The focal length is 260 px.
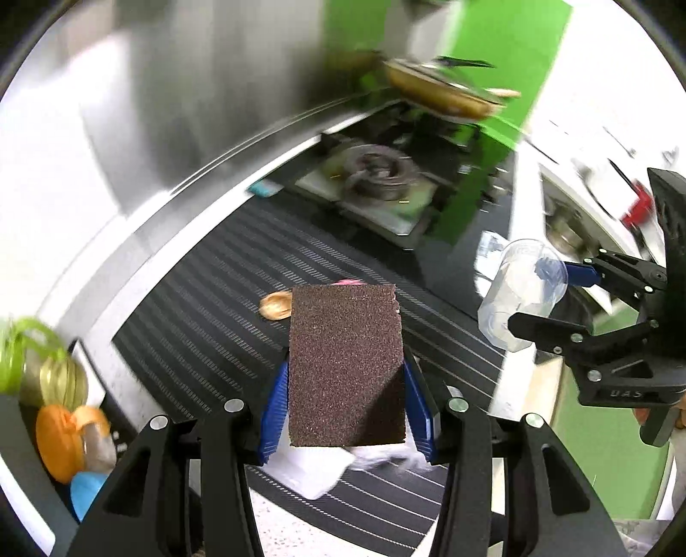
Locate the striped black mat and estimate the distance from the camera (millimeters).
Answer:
(206, 308), 278 millimeters

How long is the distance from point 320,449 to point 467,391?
180 mm

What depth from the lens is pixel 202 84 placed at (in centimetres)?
22.0

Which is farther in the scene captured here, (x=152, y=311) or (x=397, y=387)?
(x=152, y=311)

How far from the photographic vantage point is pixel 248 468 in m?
0.200

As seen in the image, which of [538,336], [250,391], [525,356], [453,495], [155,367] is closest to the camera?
[453,495]

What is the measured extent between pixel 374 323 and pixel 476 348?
246 mm

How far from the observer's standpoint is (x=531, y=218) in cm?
46.2

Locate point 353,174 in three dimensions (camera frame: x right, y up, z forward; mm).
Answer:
(11, 155, 330)

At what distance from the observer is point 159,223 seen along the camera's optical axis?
287 mm

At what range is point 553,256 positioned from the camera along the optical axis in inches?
5.74

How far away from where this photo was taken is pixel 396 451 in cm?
20.5

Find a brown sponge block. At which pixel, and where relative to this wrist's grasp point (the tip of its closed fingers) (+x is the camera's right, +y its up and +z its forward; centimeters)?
(347, 363), offset (0.1, 0.5, -2.7)

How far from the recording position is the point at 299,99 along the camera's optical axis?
0.389 meters

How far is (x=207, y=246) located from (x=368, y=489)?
13.78 inches

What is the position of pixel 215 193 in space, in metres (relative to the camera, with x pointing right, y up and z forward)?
(-0.201, 0.152, 0.356)

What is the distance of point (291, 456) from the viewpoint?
168 mm

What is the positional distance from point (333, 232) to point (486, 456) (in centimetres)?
32.9

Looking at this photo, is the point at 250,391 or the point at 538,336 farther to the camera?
the point at 538,336
